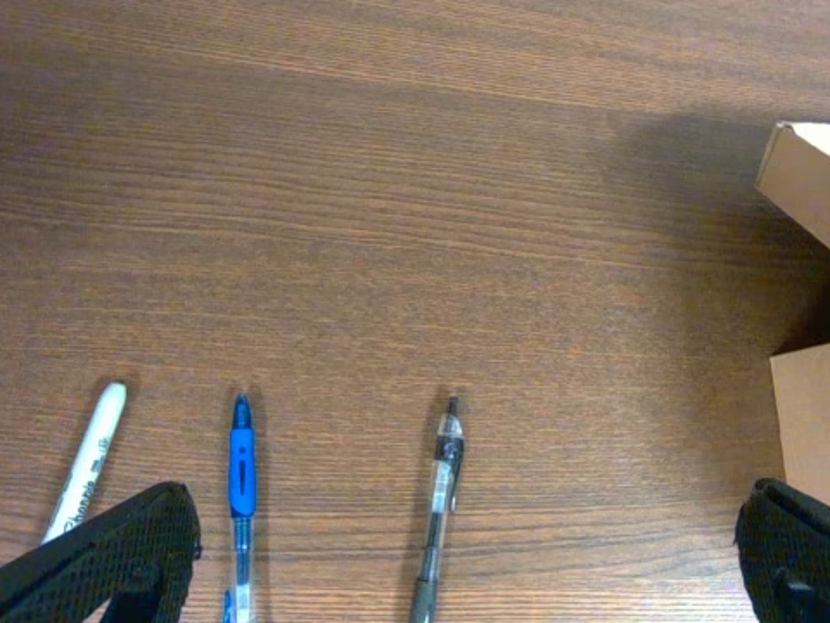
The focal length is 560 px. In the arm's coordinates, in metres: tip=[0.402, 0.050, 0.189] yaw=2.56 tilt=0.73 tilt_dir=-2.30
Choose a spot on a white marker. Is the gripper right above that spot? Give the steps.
White marker: at (73, 502)
Going straight down, the gripper lands at: (425, 478)
Offset right in the picture ≈ -0.159 m
Offset up in the picture ≈ -0.011 m
Picture right, in the arm's axes = (cos(yaw), sin(yaw)) = (cos(2.56), sin(2.56)) = (-0.836, 0.549)
Picture up, in the arm's axes = (-sin(yaw), cos(yaw)) = (-0.549, -0.836)
Move = offset right * picture right + offset up * picture up = -0.159 * (-0.836, 0.549) + (-0.011) * (-0.549, -0.836) = (0.139, -0.078) m
Goal = tip + move = (0.402, 0.050) + (0.139, -0.078) = (0.541, -0.028) m
Length of the move = sqrt(0.139^2 + (-0.078)^2) = 0.159 m
Lined up (within 0.02 m)? 0.159 >= 0.02, so no
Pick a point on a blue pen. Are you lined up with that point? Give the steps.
Blue pen: at (242, 452)
Going straight down, the gripper lands at: (425, 478)
Offset right in the picture ≈ -0.088 m
Offset up in the picture ≈ 0.012 m
Picture right, in the arm's axes = (cos(yaw), sin(yaw)) = (cos(2.56), sin(2.56)) = (-0.836, 0.549)
Picture up, in the arm's axes = (-sin(yaw), cos(yaw)) = (-0.549, -0.836)
Move = offset right * picture right + offset up * picture up = -0.088 * (-0.836, 0.549) + 0.012 * (-0.549, -0.836) = (0.067, -0.058) m
Goal = tip + move = (0.402, 0.050) + (0.067, -0.058) = (0.469, -0.008) m
Length of the move = sqrt(0.067^2 + (-0.058)^2) = 0.089 m
Lined up (within 0.02 m)? 0.089 >= 0.02, so no
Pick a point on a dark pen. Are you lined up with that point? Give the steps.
Dark pen: at (450, 433)
Going straight down, the gripper lands at: (425, 478)
Offset right in the picture ≈ 0.012 m
Offset up in the picture ≈ 0.022 m
Picture right, in the arm's axes = (cos(yaw), sin(yaw)) = (cos(2.56), sin(2.56)) = (-0.836, 0.549)
Picture up, in the arm's axes = (-sin(yaw), cos(yaw)) = (-0.549, -0.836)
Move = offset right * picture right + offset up * picture up = 0.012 * (-0.836, 0.549) + 0.022 * (-0.549, -0.836) = (-0.022, -0.012) m
Goal = tip + move = (0.402, 0.050) + (-0.022, -0.012) = (0.380, 0.038) m
Length of the move = sqrt((-0.022)^2 + (-0.012)^2) = 0.025 m
Lined up (within 0.02 m)? 0.025 >= 0.02, so no
